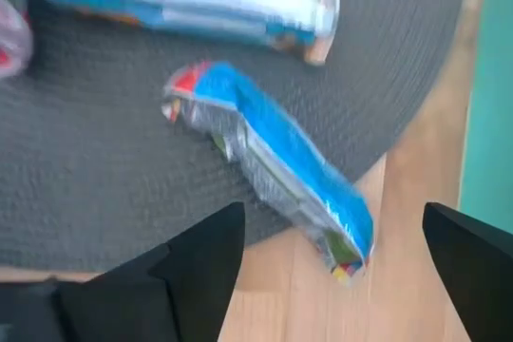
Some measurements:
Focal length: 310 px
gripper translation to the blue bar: 2 cm to the left, 1 cm up and 3 cm forward
